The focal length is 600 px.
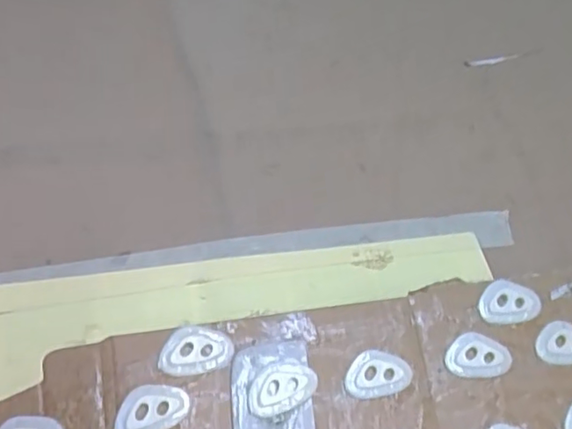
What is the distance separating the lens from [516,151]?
37.8 cm

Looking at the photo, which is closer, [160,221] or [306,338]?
[306,338]

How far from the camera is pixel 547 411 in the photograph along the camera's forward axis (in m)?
0.228

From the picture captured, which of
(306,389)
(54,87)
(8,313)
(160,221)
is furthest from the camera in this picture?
(54,87)

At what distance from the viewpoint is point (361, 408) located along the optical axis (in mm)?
221

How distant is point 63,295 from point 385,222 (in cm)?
17.4

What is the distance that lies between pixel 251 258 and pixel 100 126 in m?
0.128

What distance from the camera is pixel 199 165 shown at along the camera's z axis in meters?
0.355

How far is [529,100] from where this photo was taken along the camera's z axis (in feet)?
1.288

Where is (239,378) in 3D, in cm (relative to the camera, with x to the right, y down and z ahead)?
(-1.7, 5.9, 21.8)

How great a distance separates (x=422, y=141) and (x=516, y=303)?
158mm

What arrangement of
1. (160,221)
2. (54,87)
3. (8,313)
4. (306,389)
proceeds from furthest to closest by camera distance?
(54,87)
(160,221)
(8,313)
(306,389)

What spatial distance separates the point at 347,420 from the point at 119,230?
16.7 cm

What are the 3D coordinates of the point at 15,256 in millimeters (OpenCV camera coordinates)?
(-139, 21, 309)

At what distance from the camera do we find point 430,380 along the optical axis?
0.747 feet

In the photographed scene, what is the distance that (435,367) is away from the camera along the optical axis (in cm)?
23.0

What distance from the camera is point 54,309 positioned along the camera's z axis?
29.7 cm

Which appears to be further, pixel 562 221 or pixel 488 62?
pixel 488 62

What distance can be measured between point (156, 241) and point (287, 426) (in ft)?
0.469

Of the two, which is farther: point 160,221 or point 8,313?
point 160,221

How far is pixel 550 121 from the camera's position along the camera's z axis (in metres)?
0.386

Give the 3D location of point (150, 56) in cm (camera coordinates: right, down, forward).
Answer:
(-8.8, -10.3, 39.1)

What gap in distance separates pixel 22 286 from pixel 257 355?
0.145m
